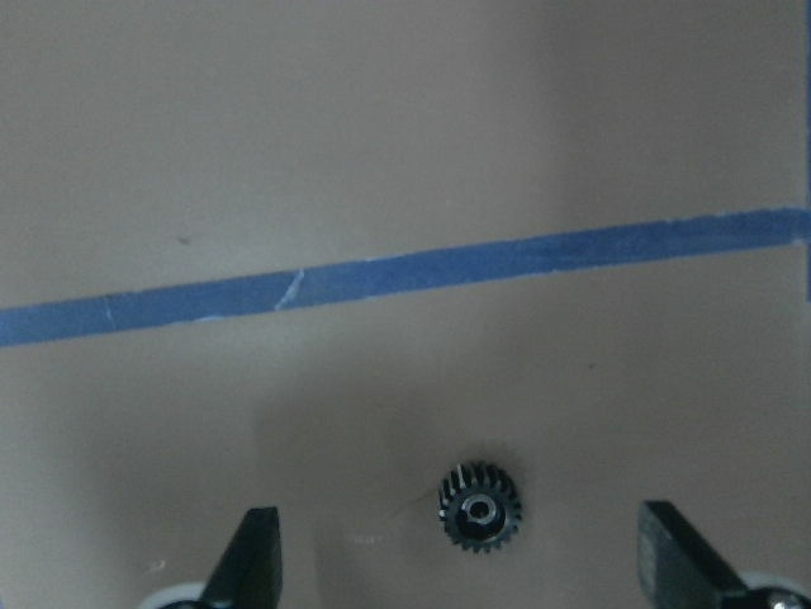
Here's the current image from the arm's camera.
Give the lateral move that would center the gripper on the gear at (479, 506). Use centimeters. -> 0.7 centimetres to the right
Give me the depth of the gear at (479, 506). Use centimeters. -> 15.9 centimetres
